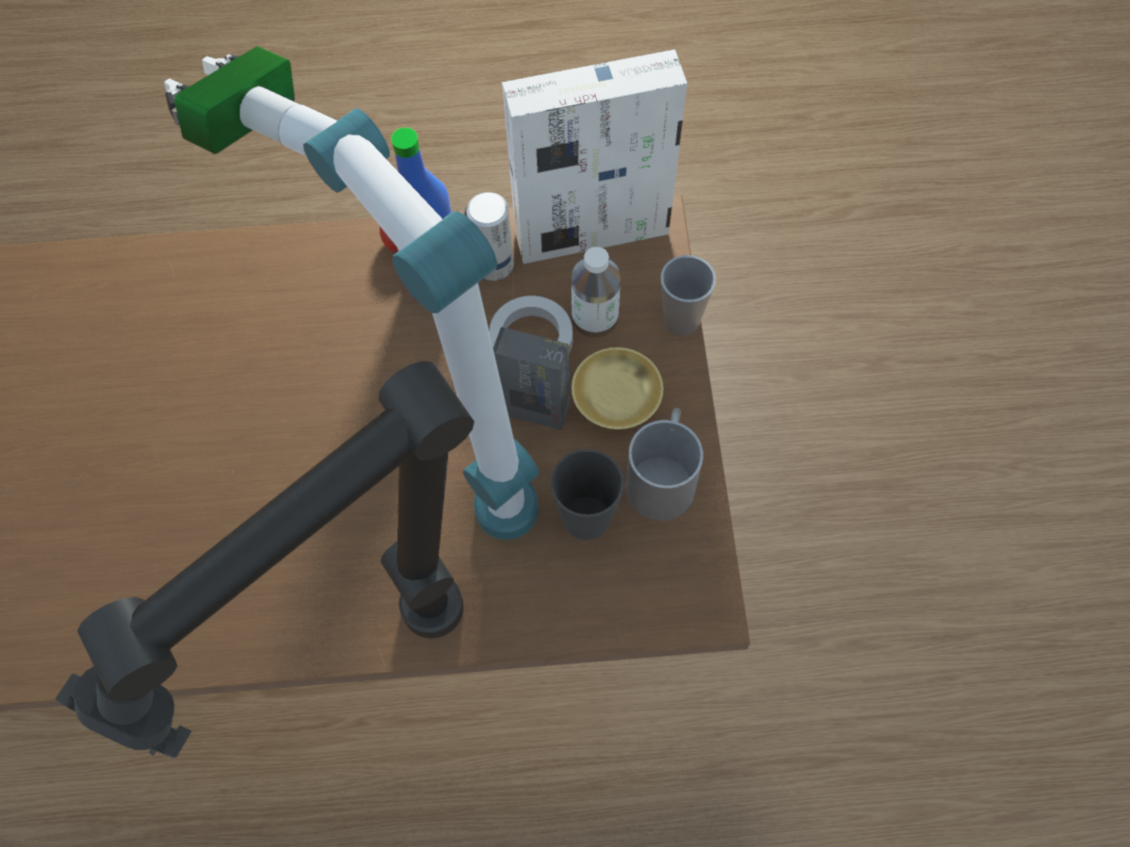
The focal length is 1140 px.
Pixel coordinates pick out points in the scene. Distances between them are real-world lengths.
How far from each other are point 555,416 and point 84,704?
25.21 inches

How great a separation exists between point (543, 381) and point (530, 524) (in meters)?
0.18

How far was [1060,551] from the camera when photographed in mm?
2115

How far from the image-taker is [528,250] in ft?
5.05

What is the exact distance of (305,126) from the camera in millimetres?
1154

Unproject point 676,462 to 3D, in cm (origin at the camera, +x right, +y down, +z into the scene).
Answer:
(14.0, 4.9, 143.3)

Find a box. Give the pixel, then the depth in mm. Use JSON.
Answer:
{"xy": [533, 376], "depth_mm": 1343}

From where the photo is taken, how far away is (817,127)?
8.340ft

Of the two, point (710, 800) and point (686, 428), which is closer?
point (686, 428)

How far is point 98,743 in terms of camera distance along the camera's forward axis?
198.8cm

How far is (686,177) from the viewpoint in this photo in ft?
8.16

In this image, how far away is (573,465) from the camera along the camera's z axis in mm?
1341

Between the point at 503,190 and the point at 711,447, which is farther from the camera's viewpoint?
the point at 503,190

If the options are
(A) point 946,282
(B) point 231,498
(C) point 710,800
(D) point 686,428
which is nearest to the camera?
(D) point 686,428

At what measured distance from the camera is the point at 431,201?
4.461 feet

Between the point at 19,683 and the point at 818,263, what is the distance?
5.593 feet

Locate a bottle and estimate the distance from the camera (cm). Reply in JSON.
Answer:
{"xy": [595, 294], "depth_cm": 142.1}

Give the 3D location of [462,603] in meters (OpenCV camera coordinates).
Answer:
(-0.121, 0.213, 1.346)

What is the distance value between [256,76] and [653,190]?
529 mm
